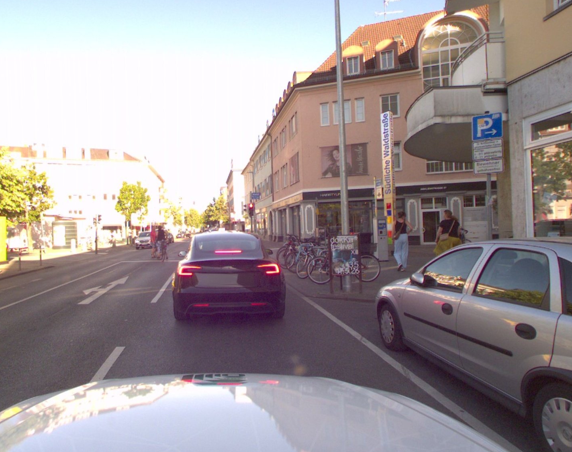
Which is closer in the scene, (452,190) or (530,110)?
(530,110)

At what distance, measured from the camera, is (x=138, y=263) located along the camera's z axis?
55.9 feet

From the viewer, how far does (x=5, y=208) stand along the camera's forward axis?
18.5m

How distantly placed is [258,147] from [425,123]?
38972 millimetres

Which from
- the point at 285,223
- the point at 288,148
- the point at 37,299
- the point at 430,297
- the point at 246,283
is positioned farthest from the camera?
the point at 285,223

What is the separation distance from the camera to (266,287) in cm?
589

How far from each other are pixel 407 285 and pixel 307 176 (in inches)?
932

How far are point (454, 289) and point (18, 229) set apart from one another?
41.3 m

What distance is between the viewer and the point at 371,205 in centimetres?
2775

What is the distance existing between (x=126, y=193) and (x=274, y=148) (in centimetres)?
1706

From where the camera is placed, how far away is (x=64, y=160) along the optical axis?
71575 mm

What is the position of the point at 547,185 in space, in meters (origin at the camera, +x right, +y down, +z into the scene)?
(5.26, -0.83, 9.43)

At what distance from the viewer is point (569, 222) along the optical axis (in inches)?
377

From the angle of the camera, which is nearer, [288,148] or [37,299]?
[37,299]

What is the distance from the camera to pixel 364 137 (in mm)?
27509

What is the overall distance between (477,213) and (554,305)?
82.6 ft

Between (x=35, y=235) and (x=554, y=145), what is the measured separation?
4155 cm

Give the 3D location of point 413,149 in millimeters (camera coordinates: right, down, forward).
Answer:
(3746, -2336, 13135)

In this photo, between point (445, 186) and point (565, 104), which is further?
point (445, 186)

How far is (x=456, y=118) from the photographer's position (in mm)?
9660

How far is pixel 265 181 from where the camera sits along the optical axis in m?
45.5

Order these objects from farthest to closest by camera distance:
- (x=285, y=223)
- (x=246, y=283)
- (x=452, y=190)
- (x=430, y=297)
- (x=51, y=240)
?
1. (x=51, y=240)
2. (x=285, y=223)
3. (x=452, y=190)
4. (x=246, y=283)
5. (x=430, y=297)

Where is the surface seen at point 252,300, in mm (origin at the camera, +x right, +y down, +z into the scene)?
(-547, 1075, 5741)
